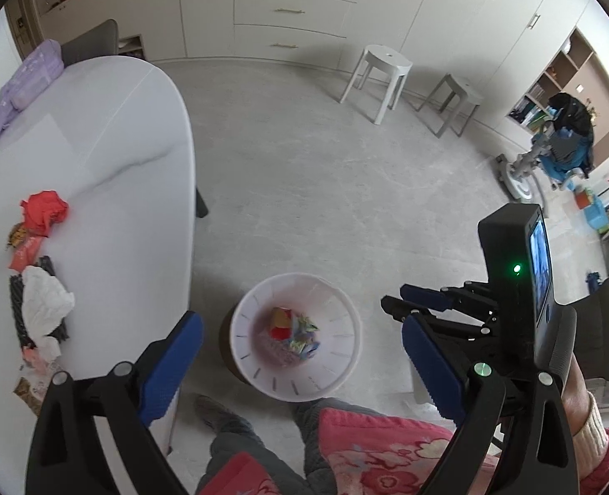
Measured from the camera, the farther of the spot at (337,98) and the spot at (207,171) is the spot at (337,98).
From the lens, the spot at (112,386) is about 6 cm away.
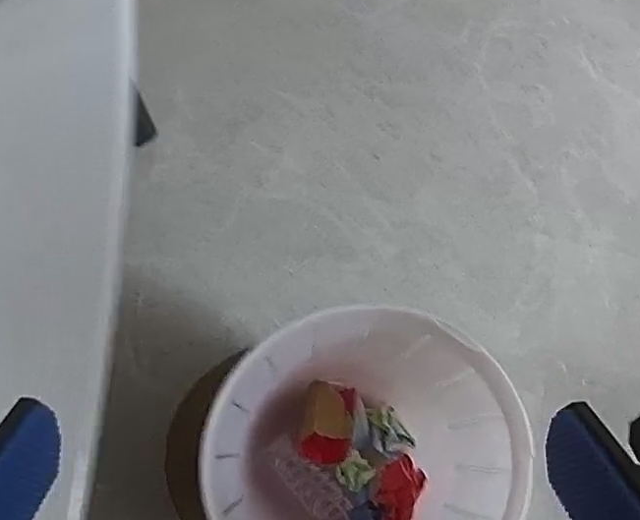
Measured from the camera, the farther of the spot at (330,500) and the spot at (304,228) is the spot at (304,228).
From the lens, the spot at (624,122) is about 116 cm away.
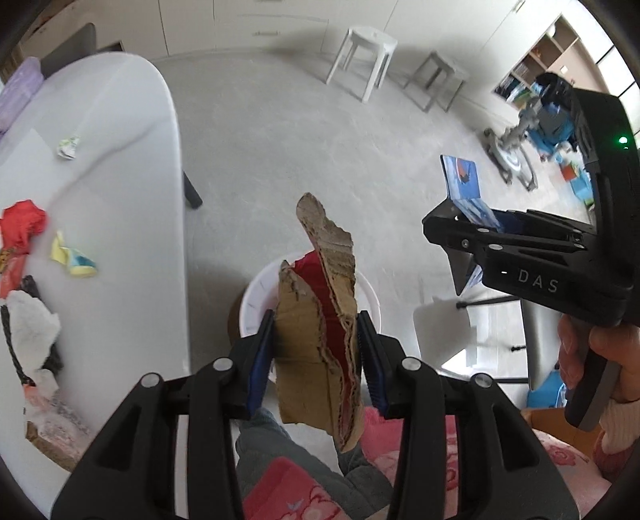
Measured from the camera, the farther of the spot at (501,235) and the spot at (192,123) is the spot at (192,123).
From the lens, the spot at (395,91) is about 141 cm away.
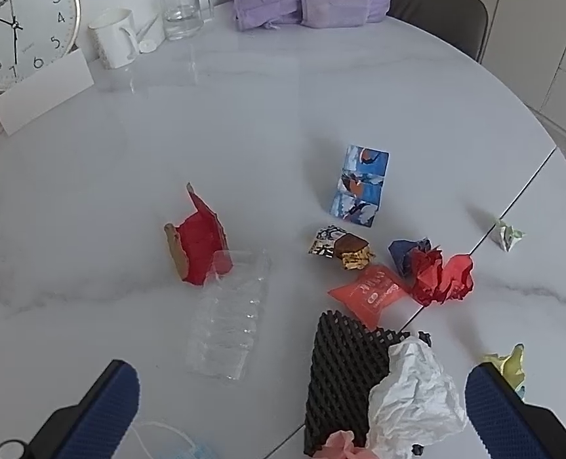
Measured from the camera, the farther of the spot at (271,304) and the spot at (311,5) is the spot at (311,5).
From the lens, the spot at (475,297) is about 39 cm away.
